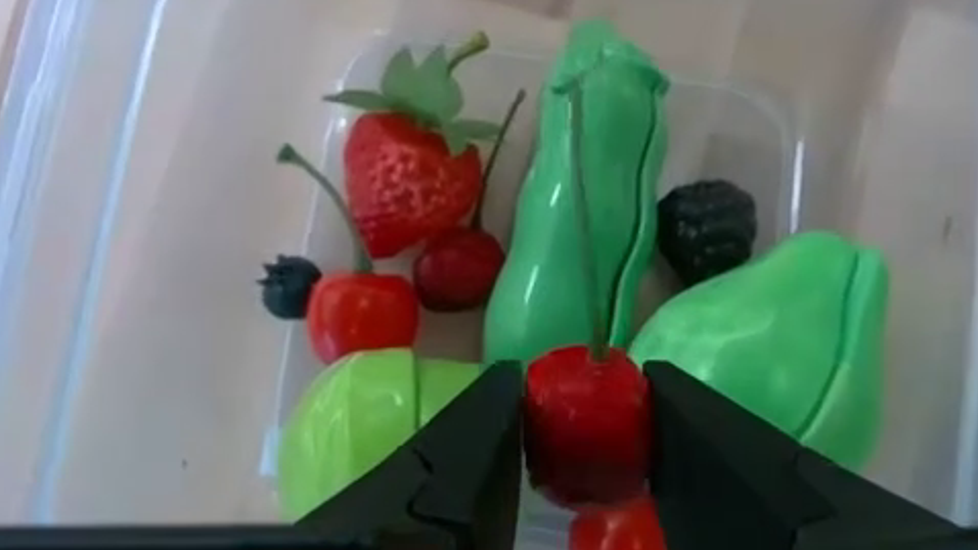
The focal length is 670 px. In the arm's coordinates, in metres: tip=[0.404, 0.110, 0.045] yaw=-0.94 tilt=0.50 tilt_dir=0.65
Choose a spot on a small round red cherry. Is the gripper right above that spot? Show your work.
Small round red cherry: pixel (586, 424)
Going straight down, the gripper lands at: (594, 395)
Offset right in the image ≈ -0.003 m
Offset up in the image ≈ -0.004 m
Image right, in the arm's axes = (cos(yaw), sin(yaw)) = (cos(-0.94), sin(-0.94)) = (0.590, -0.808)
Image up, in the arm's axes = (-sin(yaw), cos(yaw)) = (0.808, 0.590)
Move = offset right × image right + offset up × image up = -0.003 × (0.590, -0.808) + (-0.004) × (0.808, 0.590) = (-0.005, 0.000) m
Goal = tip + move = (0.404, 0.110) + (-0.005, 0.000) = (0.399, 0.110) m
Distance to move = √((-0.005)² + 0.000²) = 0.005 m
Lined up (within 0.02 m)? 0.005 < 0.02, so yes
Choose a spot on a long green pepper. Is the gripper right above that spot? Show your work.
Long green pepper: pixel (586, 193)
Going straight down, the gripper lands at: (594, 395)
Offset right in the image ≈ 0.001 m
Offset up in the image ≈ 0.042 m
Image right, in the arm's axes = (cos(yaw), sin(yaw)) = (cos(-0.94), sin(-0.94)) = (0.590, -0.808)
Image up, in the arm's axes = (-sin(yaw), cos(yaw)) = (0.808, 0.590)
Move = offset right × image right + offset up × image up = 0.001 × (0.590, -0.808) + 0.042 × (0.808, 0.590) = (0.035, 0.024) m
Goal = tip + move = (0.404, 0.110) + (0.035, 0.024) = (0.439, 0.134) m
Distance to move = √(0.035² + 0.024²) = 0.042 m
Lined up (within 0.02 m)? 0.042 ≥ 0.02, so no
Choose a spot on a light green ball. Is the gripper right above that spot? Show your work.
Light green ball: pixel (359, 426)
Going straight down, the gripper lands at: (594, 395)
Offset right in the image ≈ -0.044 m
Offset up in the image ≈ -0.006 m
Image right, in the arm's axes = (cos(yaw), sin(yaw)) = (cos(-0.94), sin(-0.94)) = (0.590, -0.808)
Image up, in the arm's axes = (-sin(yaw), cos(yaw)) = (0.808, 0.590)
Move = offset right × image right + offset up × image up = -0.044 × (0.590, -0.808) + (-0.006) × (0.808, 0.590) = (-0.031, 0.032) m
Goal = tip + move = (0.404, 0.110) + (-0.031, 0.032) = (0.373, 0.142) m
Distance to move = √((-0.031)² + 0.032²) = 0.045 m
Lined up (within 0.02 m)? 0.045 ≥ 0.02, so no
